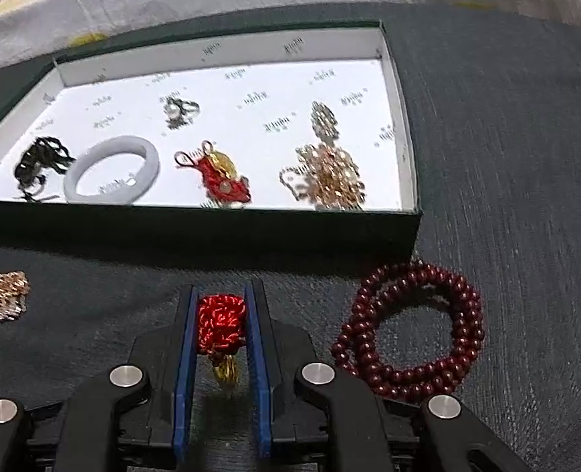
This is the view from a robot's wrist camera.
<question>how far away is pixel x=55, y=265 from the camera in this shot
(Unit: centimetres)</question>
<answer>20.8 centimetres</answer>
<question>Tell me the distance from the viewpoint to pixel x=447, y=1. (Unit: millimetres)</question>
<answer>450 millimetres</answer>
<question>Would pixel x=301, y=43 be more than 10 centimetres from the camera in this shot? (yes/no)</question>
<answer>yes</answer>
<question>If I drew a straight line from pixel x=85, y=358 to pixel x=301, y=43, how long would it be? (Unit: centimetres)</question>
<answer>28.3 centimetres</answer>
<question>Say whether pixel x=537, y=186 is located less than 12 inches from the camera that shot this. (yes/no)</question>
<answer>yes</answer>
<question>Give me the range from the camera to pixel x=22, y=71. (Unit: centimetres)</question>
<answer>48.0 centimetres</answer>
